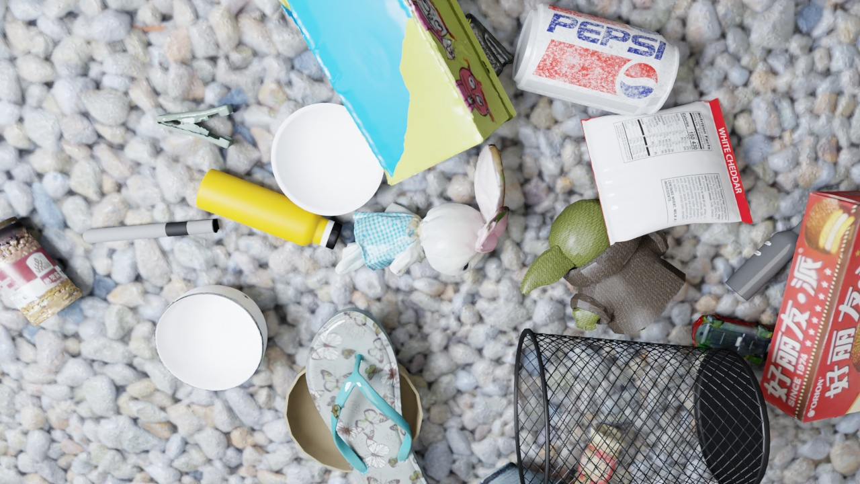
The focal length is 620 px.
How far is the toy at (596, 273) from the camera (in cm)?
63.4
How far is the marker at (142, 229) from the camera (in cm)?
65.5
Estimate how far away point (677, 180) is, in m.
0.581
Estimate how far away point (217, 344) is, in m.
0.634
